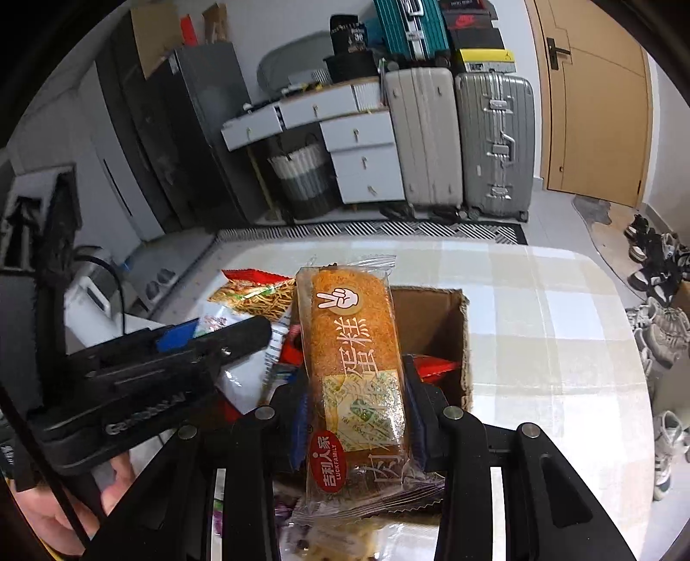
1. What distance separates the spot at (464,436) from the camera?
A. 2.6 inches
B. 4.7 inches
A.
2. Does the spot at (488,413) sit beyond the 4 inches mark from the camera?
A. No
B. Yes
B.
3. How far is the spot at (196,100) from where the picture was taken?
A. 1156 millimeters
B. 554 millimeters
A.
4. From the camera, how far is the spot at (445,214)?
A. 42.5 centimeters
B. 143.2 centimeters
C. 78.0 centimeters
B.
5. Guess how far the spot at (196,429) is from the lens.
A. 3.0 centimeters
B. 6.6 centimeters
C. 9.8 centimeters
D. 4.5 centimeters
B.
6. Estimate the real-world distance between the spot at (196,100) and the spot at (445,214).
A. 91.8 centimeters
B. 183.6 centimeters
B.
